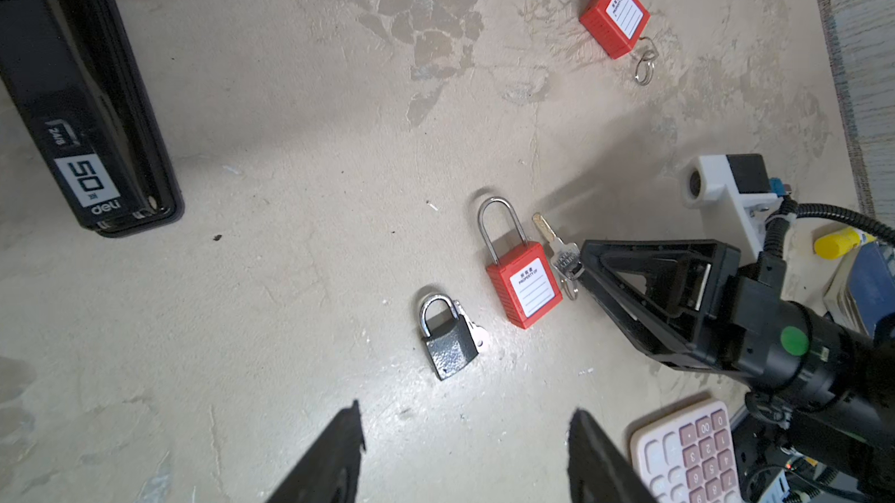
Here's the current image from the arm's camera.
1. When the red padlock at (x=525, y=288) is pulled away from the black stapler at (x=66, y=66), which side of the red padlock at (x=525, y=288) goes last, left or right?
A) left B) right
A
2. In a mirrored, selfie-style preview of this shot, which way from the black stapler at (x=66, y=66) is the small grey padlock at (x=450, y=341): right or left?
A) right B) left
B
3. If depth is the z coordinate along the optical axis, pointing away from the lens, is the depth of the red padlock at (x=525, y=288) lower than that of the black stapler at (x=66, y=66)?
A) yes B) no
B
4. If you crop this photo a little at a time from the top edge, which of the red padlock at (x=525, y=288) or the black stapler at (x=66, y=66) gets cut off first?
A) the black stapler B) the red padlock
A
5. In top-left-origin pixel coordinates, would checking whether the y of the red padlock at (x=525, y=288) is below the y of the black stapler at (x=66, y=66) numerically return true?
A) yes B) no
B
